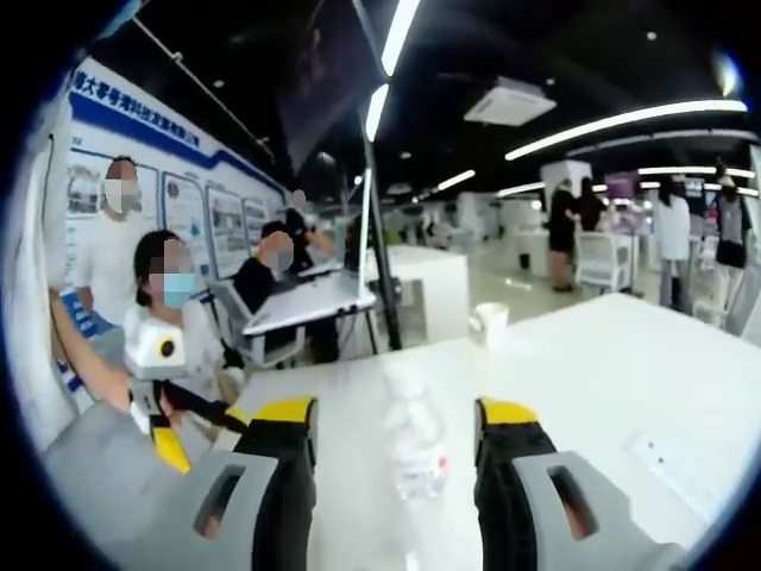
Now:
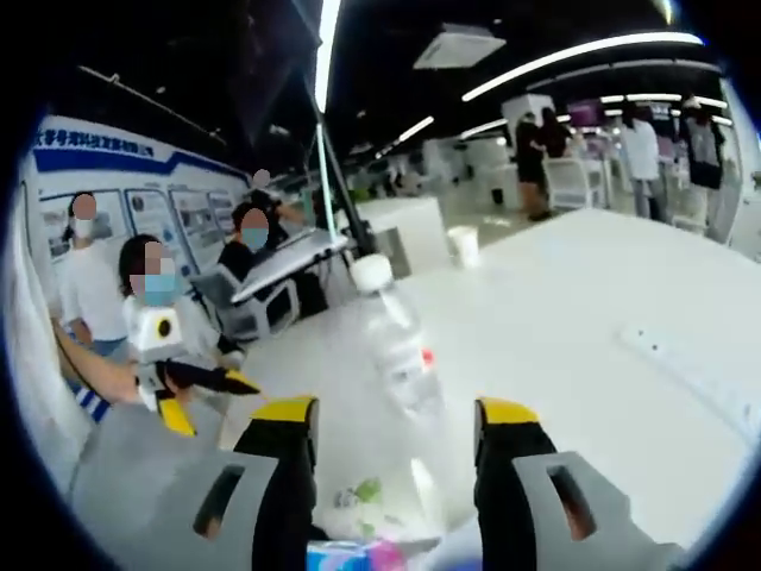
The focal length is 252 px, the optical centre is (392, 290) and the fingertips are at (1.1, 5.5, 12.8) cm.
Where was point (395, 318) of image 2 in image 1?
[420, 429]
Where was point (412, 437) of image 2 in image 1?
[410, 529]
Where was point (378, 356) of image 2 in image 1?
[392, 455]
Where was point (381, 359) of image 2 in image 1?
[394, 459]
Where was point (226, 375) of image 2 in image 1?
[225, 411]
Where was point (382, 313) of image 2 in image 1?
[405, 416]
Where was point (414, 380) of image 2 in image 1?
[423, 480]
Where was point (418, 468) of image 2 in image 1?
[412, 560]
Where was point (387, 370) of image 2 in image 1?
[398, 469]
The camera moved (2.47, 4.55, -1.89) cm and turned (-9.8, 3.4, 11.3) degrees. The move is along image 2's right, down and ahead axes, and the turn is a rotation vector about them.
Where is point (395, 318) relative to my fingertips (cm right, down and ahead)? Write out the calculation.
Same point in image 1: (420, 429)
Lens distortion: too large to triangulate
Estimated depth ≈ 20.5 cm
Right of the camera = (x − centre x) × depth ÷ focal length = (395 − 392) × 20.5 ÷ 252 = 0.2 cm
Down from the camera = (y − centre y) × depth ÷ focal length = (318 − 290) × 20.5 ÷ 252 = 2.3 cm
From the fingertips = (right, down, depth) − fingertips = (0.2, 2.3, 20.5) − (1.1, 5.5, 12.8) = (-0.9, -3.2, 7.7) cm
If I closed now, would that point be between the fingertips? no
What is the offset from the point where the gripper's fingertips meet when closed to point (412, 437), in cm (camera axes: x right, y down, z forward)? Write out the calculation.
Same point in image 1: (410, 529)
Lens distortion: too large to triangulate
Estimated depth ≈ 23.2 cm
Right of the camera ≈ 2.0 cm
Down from the camera ≈ 15.4 cm
From the fingertips = (right, down, depth) − fingertips = (2.0, 15.4, 23.2) − (1.1, 5.5, 12.8) = (0.9, 9.9, 10.4) cm
If I closed now, would that point be between the fingertips? no
